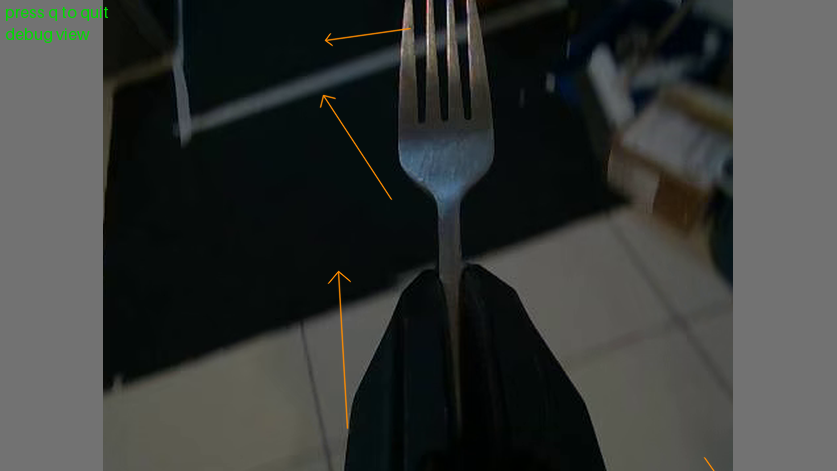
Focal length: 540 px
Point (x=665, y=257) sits 85.4 centimeters from the camera.
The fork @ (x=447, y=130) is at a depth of 12.6 centimeters.
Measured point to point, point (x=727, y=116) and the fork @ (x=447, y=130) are 84.8 centimeters apart.
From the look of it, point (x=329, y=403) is 81.1 centimeters from the camera.
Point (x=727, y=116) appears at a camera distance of 82.3 centimeters.
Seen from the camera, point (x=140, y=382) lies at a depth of 87.6 centimeters.
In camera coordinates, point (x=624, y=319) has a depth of 81.4 centimeters.
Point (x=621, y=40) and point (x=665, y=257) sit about 47.0 centimeters from each other.
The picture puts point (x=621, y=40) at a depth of 106.5 centimeters.
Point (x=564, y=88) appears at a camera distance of 107.3 centimeters.
